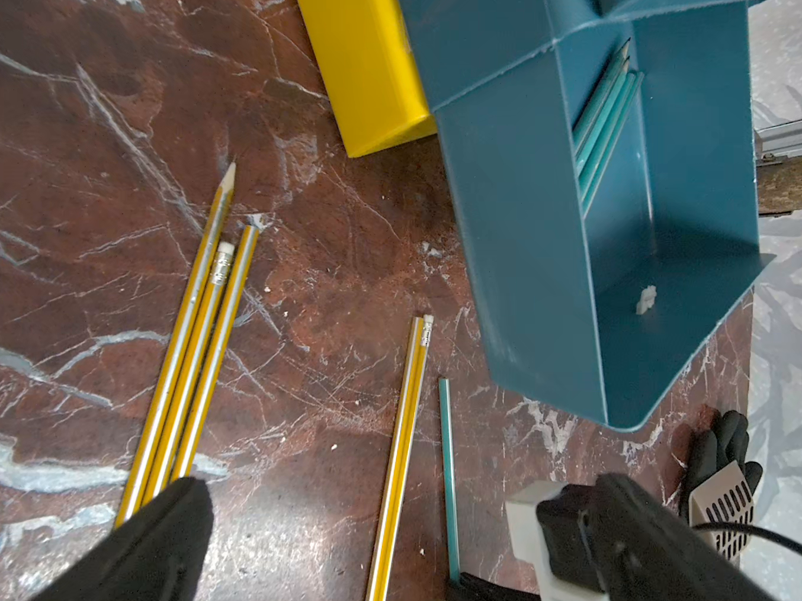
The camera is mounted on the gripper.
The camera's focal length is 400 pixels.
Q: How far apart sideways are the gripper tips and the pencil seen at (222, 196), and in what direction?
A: left 8.5 cm
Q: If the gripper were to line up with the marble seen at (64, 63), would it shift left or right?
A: left
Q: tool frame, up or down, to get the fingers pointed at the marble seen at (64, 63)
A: up
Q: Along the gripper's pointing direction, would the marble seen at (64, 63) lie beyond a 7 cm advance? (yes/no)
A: yes
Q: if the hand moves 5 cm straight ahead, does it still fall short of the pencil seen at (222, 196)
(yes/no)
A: yes
